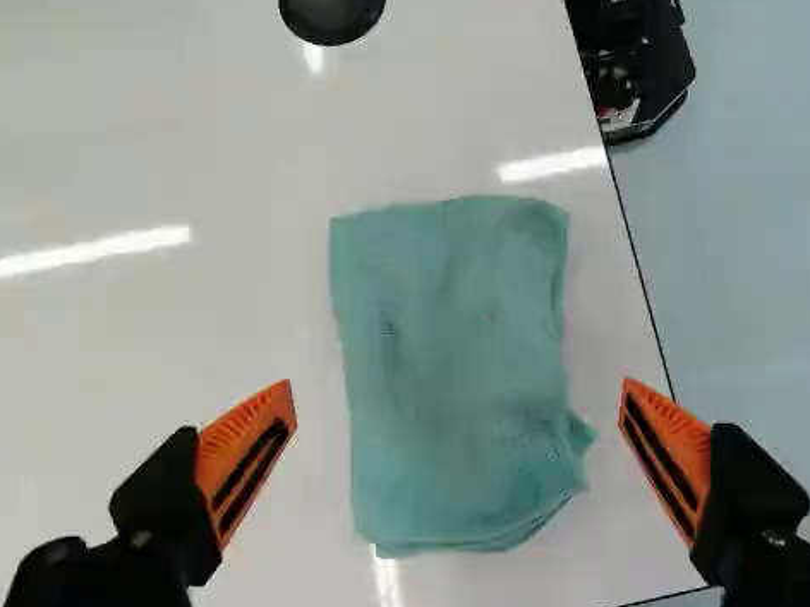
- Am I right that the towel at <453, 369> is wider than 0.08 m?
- yep
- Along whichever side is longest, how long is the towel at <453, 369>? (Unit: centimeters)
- 23.7 cm
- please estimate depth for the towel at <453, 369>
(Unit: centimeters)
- 27.4 cm
